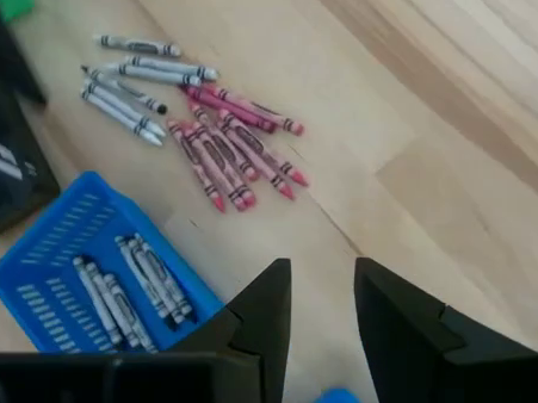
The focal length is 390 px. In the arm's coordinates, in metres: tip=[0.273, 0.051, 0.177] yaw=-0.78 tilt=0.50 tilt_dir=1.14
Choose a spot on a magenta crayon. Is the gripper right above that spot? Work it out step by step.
Magenta crayon: pixel (237, 186)
Going straight down, the gripper lands at: (349, 257)
Error right in the image: about -0.085 m
Error up in the image: about 0.055 m
Image right, in the arm's axes = (cos(yaw), sin(yaw)) = (cos(-0.78), sin(-0.78)) = (0.711, -0.703)
Image up, in the arm's axes = (-sin(yaw), cos(yaw)) = (0.703, 0.711)
Move = error right * image right + error up * image up = -0.085 * (0.711, -0.703) + 0.055 * (0.703, 0.711) = (-0.022, 0.099) m
Goal = tip + move = (0.273, 0.051) + (-0.022, 0.099) = (0.251, 0.150) m
Length of the move = sqrt((-0.022)^2 + 0.099^2) = 0.101 m
Lined up (within 0.02 m)? 0.101 >= 0.02, so no
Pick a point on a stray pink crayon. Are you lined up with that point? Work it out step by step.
Stray pink crayon: pixel (233, 154)
Going straight down, the gripper lands at: (349, 257)
Error right in the image: about -0.089 m
Error up in the image: about 0.080 m
Image right, in the arm's axes = (cos(yaw), sin(yaw)) = (cos(-0.78), sin(-0.78)) = (0.711, -0.703)
Image up, in the arm's axes = (-sin(yaw), cos(yaw)) = (0.703, 0.711)
Move = error right * image right + error up * image up = -0.089 * (0.711, -0.703) + 0.080 * (0.703, 0.711) = (-0.007, 0.119) m
Goal = tip + move = (0.273, 0.051) + (-0.007, 0.119) = (0.266, 0.170) m
Length of the move = sqrt((-0.007)^2 + 0.119^2) = 0.119 m
Lined up (within 0.02 m)? 0.119 >= 0.02, so no
